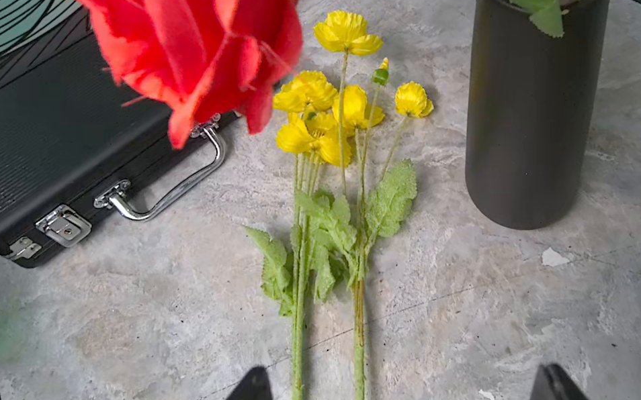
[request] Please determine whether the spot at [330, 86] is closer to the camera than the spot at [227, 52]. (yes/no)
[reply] No.
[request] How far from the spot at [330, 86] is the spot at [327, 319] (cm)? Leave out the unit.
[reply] 22.6
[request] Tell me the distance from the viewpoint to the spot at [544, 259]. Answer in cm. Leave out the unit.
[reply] 36.2
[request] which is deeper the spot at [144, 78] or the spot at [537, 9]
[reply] spot at [537, 9]
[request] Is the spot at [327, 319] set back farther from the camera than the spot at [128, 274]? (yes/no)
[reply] No.
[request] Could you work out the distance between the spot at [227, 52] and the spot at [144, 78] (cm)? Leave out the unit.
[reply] 2.3
